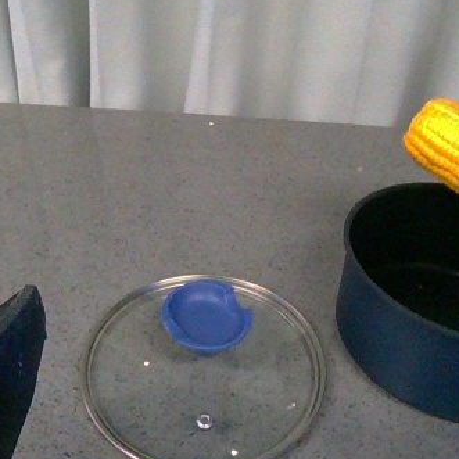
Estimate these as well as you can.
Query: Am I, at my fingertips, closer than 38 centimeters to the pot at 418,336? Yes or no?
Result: Yes.
